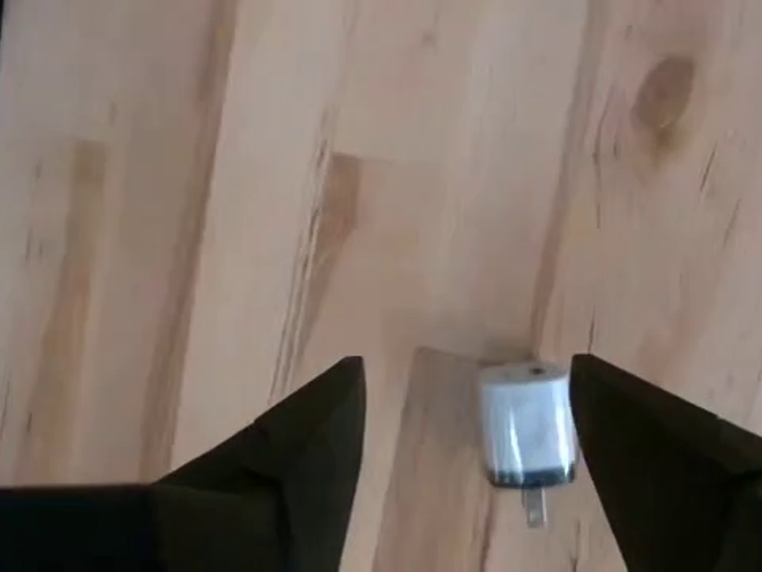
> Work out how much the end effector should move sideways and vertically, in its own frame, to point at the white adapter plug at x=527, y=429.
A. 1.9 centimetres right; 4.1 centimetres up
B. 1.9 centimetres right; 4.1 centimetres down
B. 1.9 centimetres right; 4.1 centimetres down
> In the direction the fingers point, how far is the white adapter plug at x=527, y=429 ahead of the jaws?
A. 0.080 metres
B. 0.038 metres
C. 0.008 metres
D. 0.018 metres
B. 0.038 metres
